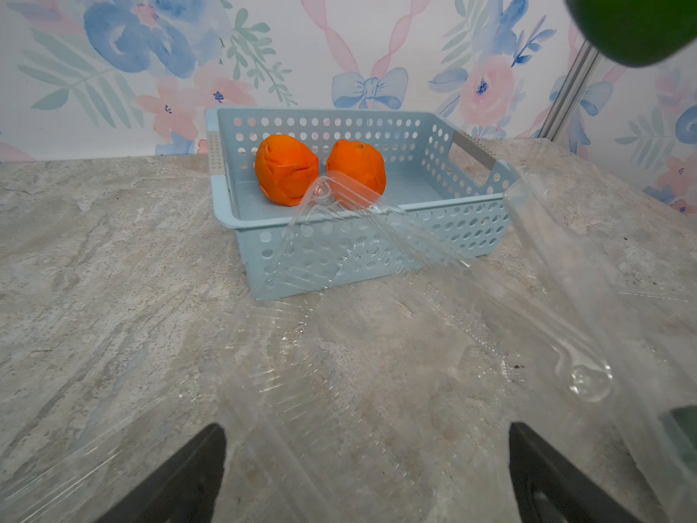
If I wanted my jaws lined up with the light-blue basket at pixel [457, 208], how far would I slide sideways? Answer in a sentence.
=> The side-to-side move that centers the gripper on the light-blue basket at pixel [457, 208] is 0.080 m to the right.
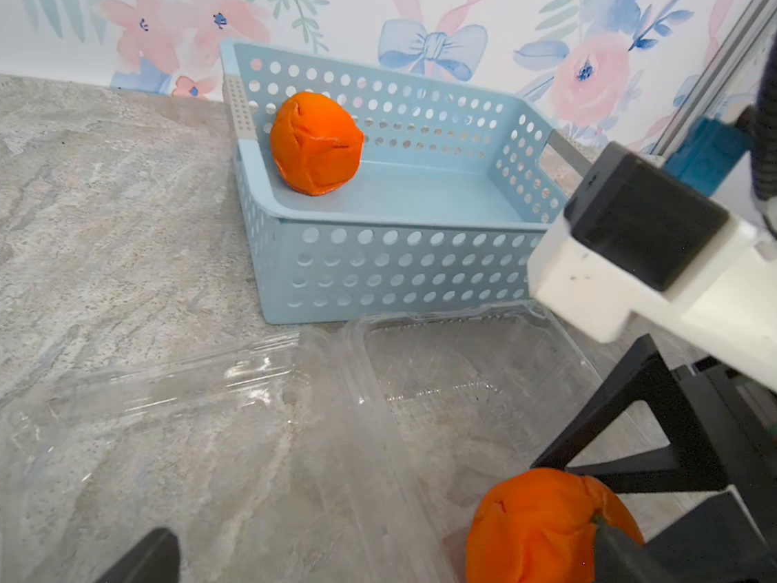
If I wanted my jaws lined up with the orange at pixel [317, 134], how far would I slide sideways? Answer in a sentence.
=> The side-to-side move that centers the gripper on the orange at pixel [317, 134] is 0.054 m to the left.
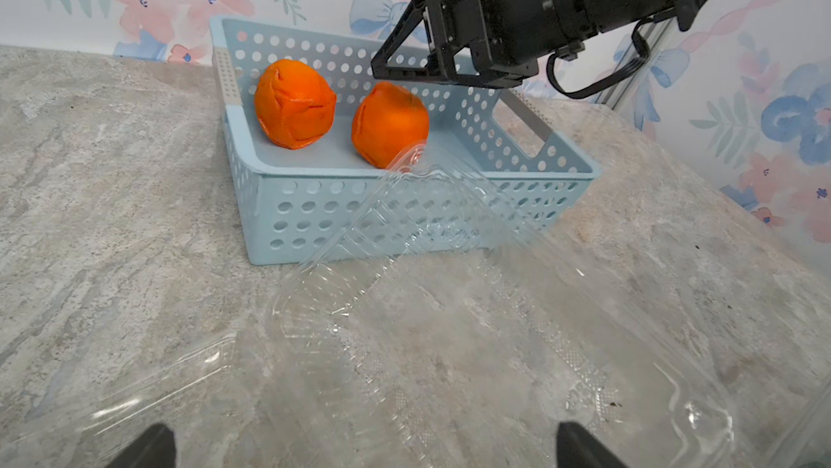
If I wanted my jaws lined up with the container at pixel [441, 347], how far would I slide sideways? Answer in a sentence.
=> The side-to-side move that centers the gripper on the container at pixel [441, 347] is 0.049 m to the right.
